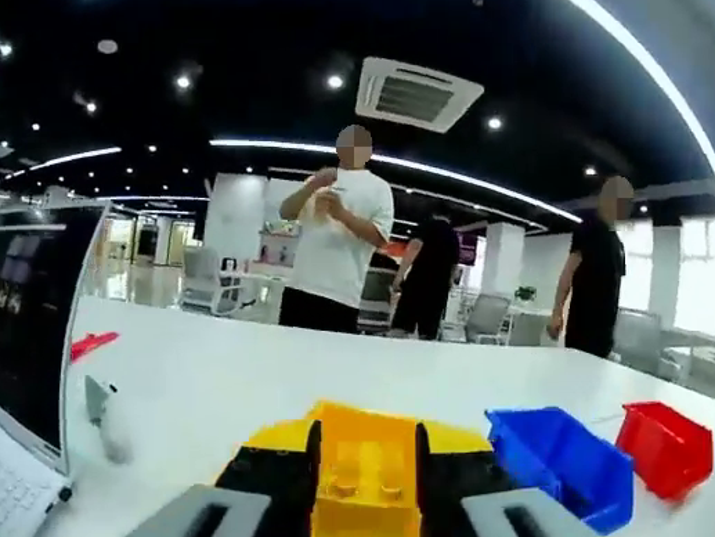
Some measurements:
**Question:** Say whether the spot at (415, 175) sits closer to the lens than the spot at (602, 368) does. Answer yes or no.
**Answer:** No

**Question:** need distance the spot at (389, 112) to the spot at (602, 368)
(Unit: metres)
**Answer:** About 2.54 m

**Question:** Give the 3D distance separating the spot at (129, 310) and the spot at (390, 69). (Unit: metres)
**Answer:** About 2.16 m

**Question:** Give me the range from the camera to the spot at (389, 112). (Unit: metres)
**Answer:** About 2.42 m

